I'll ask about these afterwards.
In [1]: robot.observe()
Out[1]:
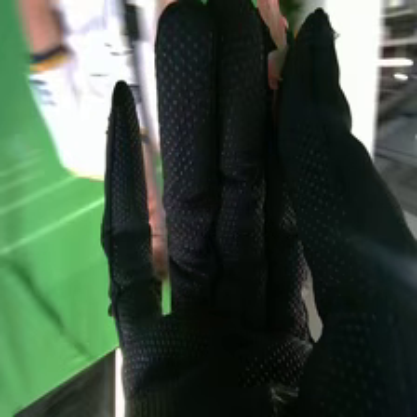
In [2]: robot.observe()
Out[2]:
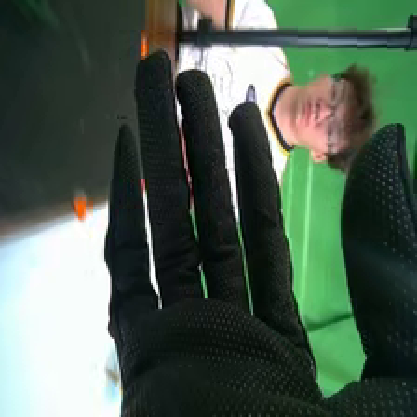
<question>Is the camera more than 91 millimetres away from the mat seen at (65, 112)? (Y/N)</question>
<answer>Y</answer>
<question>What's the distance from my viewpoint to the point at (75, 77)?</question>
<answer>195 millimetres</answer>
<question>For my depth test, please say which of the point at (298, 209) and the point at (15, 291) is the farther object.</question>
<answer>the point at (298, 209)</answer>
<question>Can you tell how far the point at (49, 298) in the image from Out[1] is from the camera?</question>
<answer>1192 millimetres</answer>
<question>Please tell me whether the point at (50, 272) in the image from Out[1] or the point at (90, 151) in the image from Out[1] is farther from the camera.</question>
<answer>the point at (50, 272) in the image from Out[1]</answer>
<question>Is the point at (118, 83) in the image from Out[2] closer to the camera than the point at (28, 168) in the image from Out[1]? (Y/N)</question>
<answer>Y</answer>
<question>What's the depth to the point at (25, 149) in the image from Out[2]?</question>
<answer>155 millimetres</answer>
